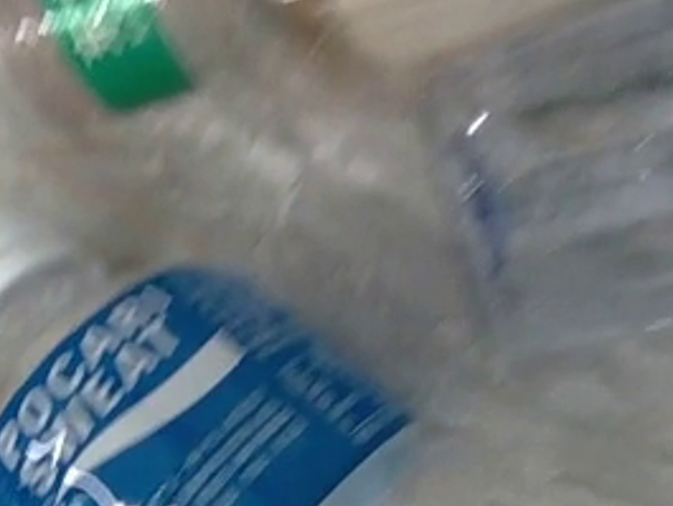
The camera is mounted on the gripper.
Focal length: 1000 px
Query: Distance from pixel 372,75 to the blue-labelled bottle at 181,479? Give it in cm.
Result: 10.1 cm.
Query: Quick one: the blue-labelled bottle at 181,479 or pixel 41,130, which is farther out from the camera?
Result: Pixel 41,130.
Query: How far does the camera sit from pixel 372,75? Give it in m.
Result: 0.210 m.
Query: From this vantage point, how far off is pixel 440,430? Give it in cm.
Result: 19.4 cm.
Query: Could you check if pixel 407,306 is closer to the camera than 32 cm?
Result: Yes.
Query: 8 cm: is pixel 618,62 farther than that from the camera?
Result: Yes.
